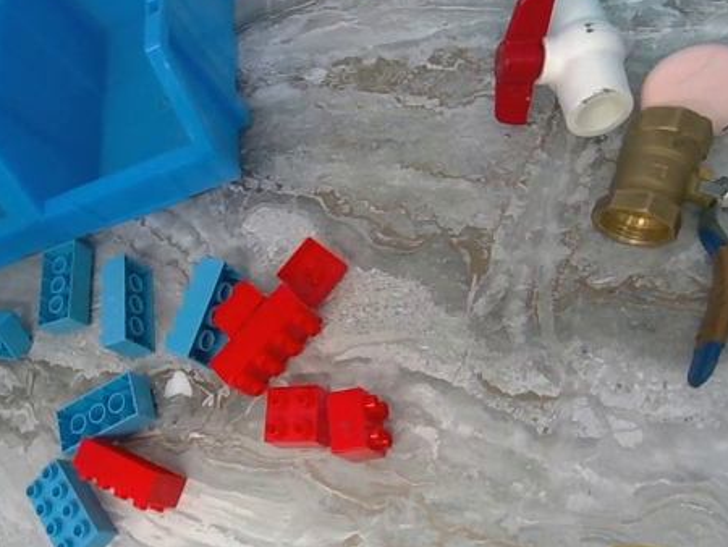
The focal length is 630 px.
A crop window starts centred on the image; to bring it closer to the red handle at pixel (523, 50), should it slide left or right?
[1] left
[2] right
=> 2
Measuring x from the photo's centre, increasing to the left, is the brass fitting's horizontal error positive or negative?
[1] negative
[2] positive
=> 1
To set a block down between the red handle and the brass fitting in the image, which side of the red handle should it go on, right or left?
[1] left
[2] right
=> 2
